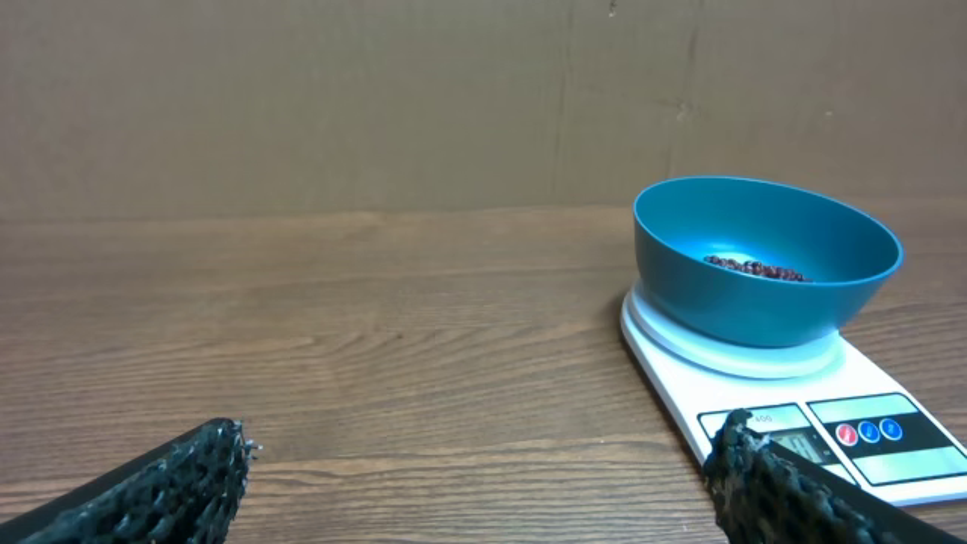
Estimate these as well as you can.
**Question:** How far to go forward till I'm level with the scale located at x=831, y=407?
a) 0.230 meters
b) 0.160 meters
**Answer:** b) 0.160 meters

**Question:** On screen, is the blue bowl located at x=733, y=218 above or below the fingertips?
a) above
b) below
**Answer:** a) above

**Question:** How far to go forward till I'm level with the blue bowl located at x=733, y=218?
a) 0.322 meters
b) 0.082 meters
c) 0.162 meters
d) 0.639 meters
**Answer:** a) 0.322 meters

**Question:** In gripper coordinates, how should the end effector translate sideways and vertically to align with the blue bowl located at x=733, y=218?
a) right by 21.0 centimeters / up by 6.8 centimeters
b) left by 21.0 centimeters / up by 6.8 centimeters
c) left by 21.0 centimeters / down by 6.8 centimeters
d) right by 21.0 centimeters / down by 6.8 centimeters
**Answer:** d) right by 21.0 centimeters / down by 6.8 centimeters

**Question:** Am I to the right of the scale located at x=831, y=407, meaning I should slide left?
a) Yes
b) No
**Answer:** b) No

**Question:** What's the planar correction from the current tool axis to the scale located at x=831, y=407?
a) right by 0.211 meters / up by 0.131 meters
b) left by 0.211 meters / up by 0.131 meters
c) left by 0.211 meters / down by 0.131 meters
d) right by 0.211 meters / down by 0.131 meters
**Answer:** d) right by 0.211 meters / down by 0.131 meters

